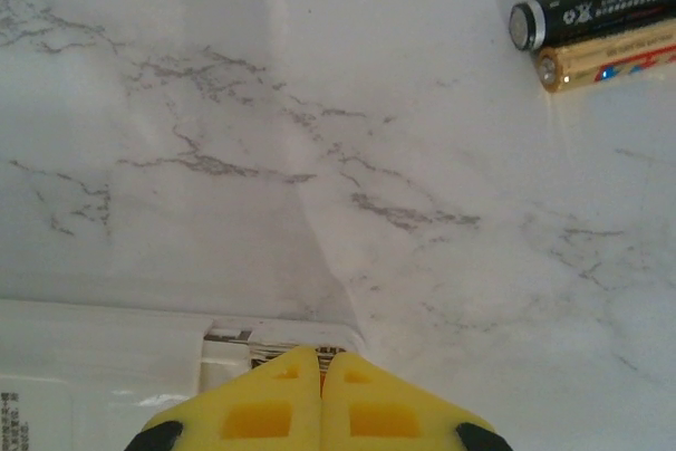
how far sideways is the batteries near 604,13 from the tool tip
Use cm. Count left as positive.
-6
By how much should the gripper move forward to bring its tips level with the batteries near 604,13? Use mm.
26
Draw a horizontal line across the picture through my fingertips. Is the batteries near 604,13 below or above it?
above
